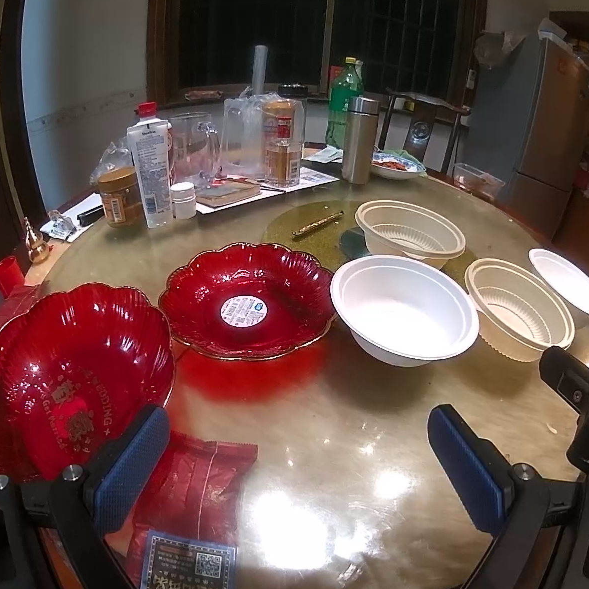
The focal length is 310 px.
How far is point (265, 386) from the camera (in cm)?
26.3
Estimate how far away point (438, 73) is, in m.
1.338
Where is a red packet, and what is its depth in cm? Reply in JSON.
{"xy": [187, 518], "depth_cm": 15.7}
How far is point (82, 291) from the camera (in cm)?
22.3
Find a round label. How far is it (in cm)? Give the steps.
Pixel: (247, 306)
Opposite edges: (220, 311), (266, 311)
Apparent size = 266 - 220 = 46 px
True size ≈ 4.3 cm
Distance = focal length × true size / apparent size = 310 × 4.3 / 46 = 29.0 cm
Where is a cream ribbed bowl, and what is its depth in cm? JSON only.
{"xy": [520, 311], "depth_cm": 30.8}
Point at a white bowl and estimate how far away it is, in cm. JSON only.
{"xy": [405, 311], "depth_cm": 28.7}
